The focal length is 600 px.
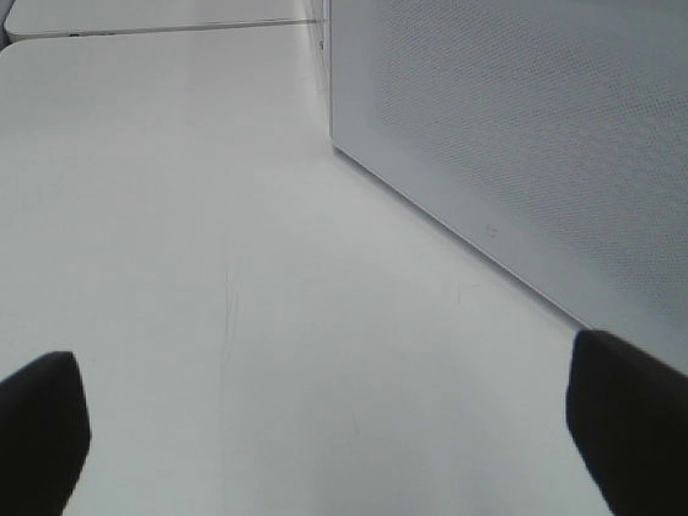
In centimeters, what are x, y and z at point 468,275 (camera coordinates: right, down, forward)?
(9.4, 1.3, 46.0)

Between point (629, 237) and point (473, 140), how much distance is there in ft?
0.372

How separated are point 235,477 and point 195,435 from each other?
37 millimetres

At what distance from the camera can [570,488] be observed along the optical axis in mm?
361

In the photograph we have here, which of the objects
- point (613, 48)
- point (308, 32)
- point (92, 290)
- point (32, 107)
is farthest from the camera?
point (308, 32)

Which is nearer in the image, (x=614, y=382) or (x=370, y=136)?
(x=614, y=382)

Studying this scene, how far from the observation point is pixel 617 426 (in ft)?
0.351

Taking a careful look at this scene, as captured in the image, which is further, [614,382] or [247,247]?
[247,247]

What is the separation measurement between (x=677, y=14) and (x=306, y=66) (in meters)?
0.432

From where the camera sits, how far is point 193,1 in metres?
0.732

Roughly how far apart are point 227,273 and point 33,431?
0.364 metres

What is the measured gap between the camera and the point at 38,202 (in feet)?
1.685

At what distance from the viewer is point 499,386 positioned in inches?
15.82

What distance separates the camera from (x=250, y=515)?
35.0 cm

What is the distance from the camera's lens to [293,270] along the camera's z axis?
46.4 cm

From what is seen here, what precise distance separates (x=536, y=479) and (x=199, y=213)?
1.045 ft

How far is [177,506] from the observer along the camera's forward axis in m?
0.354

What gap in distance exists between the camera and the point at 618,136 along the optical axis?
0.317 metres

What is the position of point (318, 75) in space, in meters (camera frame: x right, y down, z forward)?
(-0.026, -0.191, 0.630)

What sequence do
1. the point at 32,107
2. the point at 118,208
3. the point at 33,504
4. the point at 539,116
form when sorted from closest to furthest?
the point at 33,504 < the point at 539,116 < the point at 118,208 < the point at 32,107

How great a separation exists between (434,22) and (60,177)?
0.353m

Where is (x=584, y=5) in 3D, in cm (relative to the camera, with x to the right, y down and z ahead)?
(11.6, -12.2, 29.5)

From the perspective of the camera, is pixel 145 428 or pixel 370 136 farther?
pixel 370 136
